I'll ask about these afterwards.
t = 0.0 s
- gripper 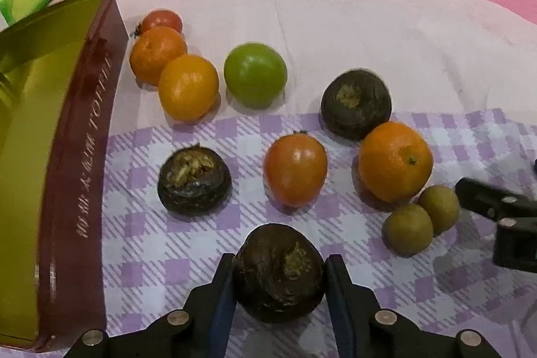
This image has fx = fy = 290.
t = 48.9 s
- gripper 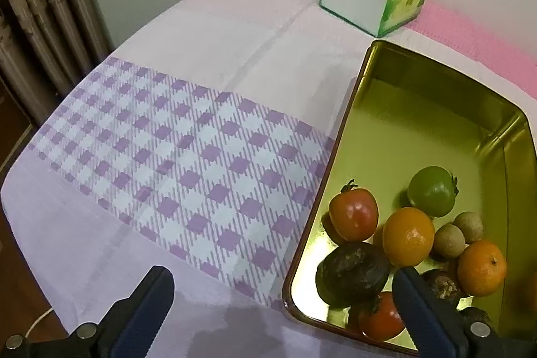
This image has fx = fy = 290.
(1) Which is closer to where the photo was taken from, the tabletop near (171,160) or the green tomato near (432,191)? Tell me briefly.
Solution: The green tomato sits closer.
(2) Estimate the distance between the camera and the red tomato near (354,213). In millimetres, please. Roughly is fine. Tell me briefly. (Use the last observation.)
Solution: It's roughly 174 mm from the lens.
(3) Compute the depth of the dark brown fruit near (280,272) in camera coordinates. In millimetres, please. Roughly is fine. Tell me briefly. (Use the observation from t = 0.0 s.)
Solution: Roughly 104 mm from the viewpoint.
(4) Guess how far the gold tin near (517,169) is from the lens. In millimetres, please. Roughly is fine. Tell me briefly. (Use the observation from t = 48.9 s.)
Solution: The camera is 208 mm from the gold tin near (517,169).
